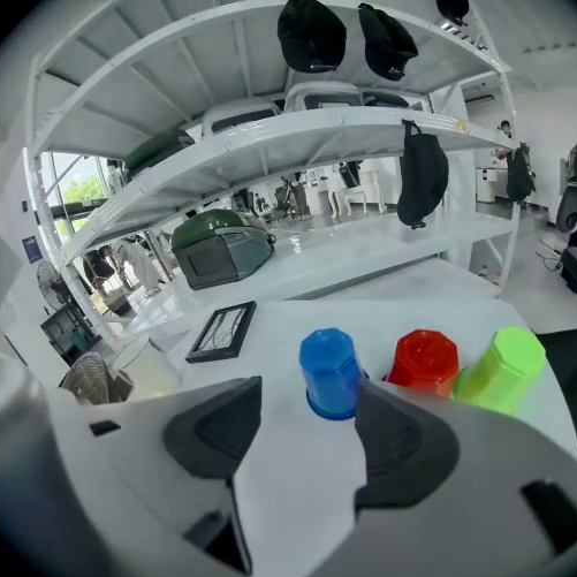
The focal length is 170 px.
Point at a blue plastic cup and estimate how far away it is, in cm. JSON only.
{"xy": [332, 371], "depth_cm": 12.3}
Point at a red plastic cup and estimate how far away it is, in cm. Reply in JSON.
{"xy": [426, 359], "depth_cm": 10.3}
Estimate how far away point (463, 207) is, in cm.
96.5
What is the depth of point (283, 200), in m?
4.085
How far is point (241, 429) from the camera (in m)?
0.067
